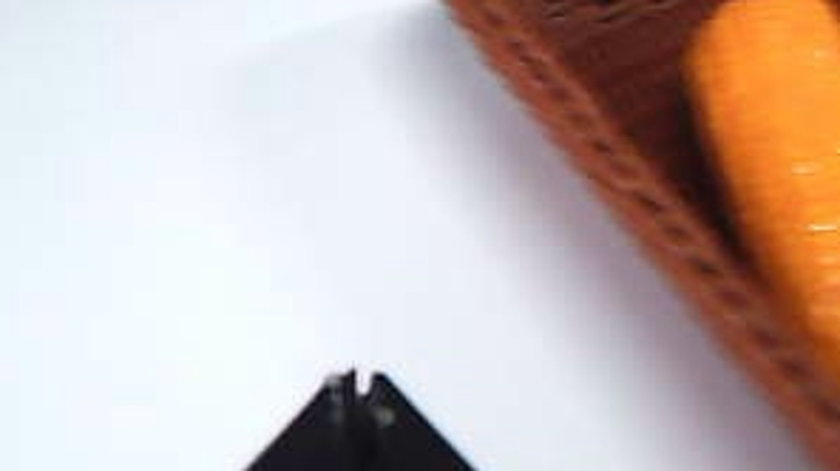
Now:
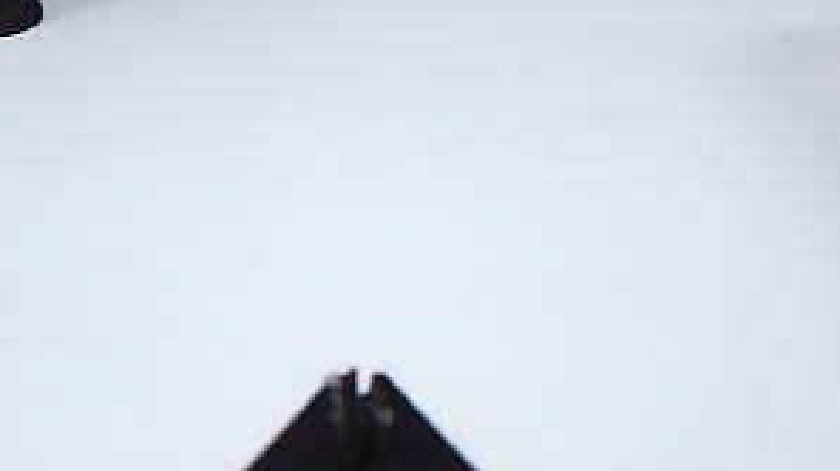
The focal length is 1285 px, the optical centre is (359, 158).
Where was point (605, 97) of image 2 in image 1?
[94, 169]
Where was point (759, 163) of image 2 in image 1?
[226, 212]
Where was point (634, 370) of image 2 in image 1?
out of view
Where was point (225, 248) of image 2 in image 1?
out of view
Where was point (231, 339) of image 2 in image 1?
out of view
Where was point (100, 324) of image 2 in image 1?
out of view
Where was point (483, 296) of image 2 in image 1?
out of view
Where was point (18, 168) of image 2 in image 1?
out of view
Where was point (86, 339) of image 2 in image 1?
out of view
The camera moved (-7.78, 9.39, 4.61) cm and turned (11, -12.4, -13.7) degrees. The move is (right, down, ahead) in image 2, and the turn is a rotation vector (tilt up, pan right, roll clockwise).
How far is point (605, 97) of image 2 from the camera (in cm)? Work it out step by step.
Match in image 1: (94, 169)
Lens distortion: small
Without the rotation = (94, 169) rotated by (-11, 12.4, 13.7) degrees = (347, 385)
Parallax in y = 385 - 97 = 288 px
Pixels from centre = 385 - 158 = 227 px
Depth = (focal length * move down - pixels from centre * move ahead) / parallax = (1285 * 9.39 - 227 * 4.61) / 288 = (12066.15 - 1046.47) / 288 = 11019.68 / 288 = 38.3 cm
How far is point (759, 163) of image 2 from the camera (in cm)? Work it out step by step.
Match in image 1: (226, 212)
Lens distortion: small
Without the rotation = (226, 212) rotated by (-11, 12.4, 13.7) degrees = (464, 462)
Parallax in y = 462 - 163 = 299 px
Pixels from centre = 462 - 158 = 304 px
Depth = (focal length * move down - pixels from centre * move ahead) / parallax = (1285 * 9.39 - 304 * 4.61) / 299 = (12066.15 - 1401.44) / 299 = 10664.71 / 299 = 35.7 cm
